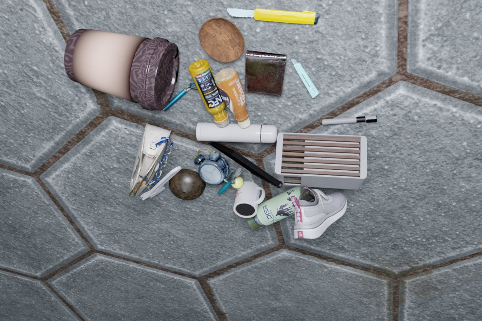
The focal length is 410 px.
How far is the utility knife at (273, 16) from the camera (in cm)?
91.4
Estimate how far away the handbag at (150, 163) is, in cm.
116.9
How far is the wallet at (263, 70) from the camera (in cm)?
101.5
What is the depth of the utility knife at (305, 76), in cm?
101.5
